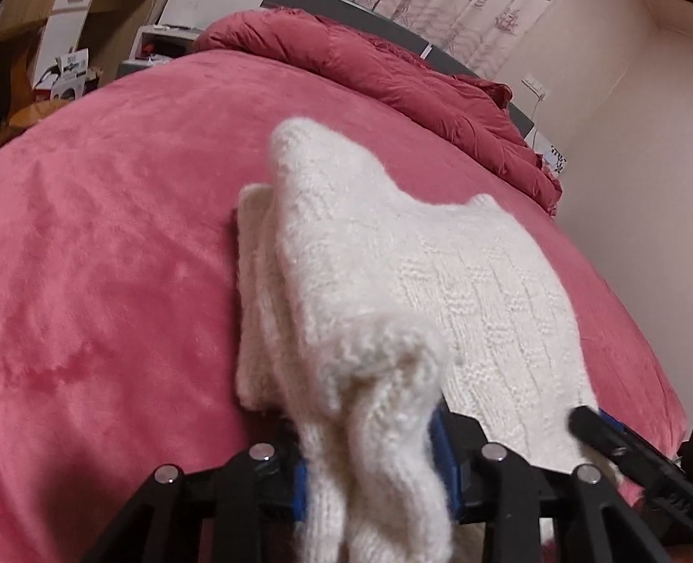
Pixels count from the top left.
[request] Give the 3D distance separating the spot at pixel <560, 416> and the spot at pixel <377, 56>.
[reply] 122.2 cm
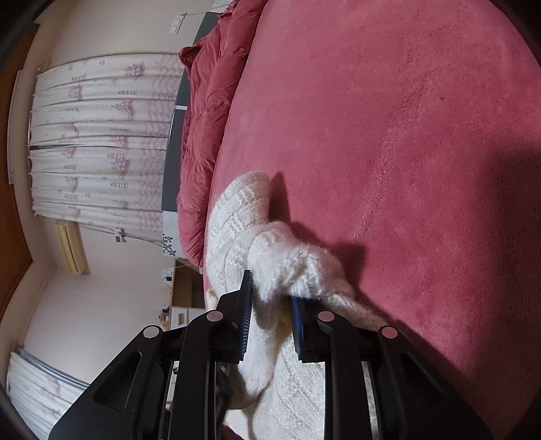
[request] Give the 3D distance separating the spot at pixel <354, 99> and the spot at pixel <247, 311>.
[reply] 13.1 cm
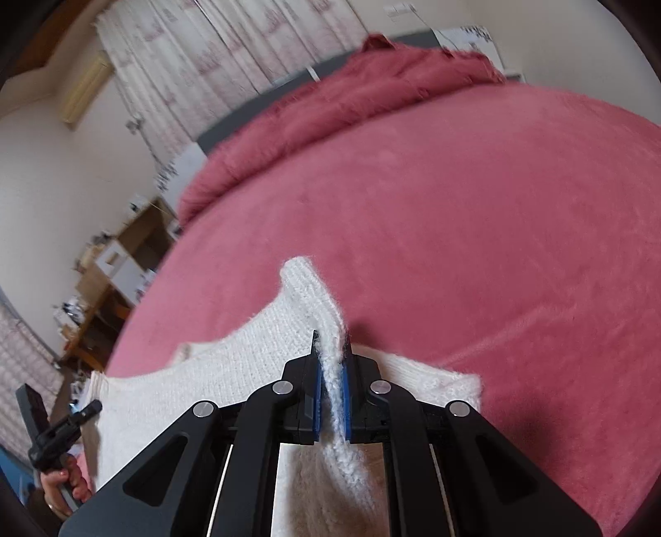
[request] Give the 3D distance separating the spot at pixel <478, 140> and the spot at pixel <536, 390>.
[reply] 41.9 cm
